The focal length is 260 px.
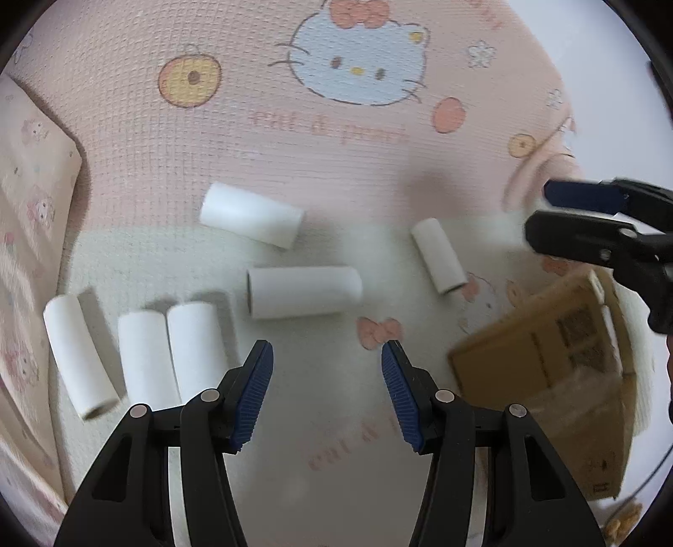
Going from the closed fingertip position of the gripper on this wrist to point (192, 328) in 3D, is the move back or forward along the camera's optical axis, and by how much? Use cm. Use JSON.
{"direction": "forward", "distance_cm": 3.7}

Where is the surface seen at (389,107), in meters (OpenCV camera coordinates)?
(0.076, -0.231, 0.286)

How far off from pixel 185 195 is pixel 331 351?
226 mm

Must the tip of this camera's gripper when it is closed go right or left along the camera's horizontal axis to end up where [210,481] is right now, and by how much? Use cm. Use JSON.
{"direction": "left", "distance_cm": 2.9}

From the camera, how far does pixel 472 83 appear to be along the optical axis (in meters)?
0.269

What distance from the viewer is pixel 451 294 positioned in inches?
13.27

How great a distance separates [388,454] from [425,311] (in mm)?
175

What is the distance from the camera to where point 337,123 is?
0.922 feet

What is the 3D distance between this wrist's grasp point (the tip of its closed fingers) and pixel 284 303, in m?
0.096

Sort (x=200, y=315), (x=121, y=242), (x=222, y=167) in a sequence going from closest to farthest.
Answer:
(x=200, y=315) < (x=121, y=242) < (x=222, y=167)

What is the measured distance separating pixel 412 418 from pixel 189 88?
31.6cm

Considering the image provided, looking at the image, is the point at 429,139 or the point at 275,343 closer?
the point at 275,343

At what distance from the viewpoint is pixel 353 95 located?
0.261 meters

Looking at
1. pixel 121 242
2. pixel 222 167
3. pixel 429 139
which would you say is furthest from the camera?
pixel 429 139

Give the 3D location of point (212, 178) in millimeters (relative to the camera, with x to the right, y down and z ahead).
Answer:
(-134, -113, 252)

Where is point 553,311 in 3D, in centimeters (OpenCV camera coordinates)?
(19.1, 2.7, 16.2)

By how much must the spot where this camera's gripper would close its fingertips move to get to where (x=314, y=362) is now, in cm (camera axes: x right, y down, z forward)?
(-1.6, 4.0, 10.0)

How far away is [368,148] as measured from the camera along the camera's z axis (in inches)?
12.52

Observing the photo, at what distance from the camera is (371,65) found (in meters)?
0.233

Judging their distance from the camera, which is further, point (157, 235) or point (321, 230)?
point (321, 230)

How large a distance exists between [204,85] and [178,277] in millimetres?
201

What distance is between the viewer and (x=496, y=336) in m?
0.223

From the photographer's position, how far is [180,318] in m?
0.168

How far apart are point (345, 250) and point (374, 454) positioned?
0.224 m

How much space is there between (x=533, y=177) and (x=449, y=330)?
0.389 m

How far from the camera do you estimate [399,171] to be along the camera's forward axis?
355 mm

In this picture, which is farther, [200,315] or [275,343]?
[275,343]
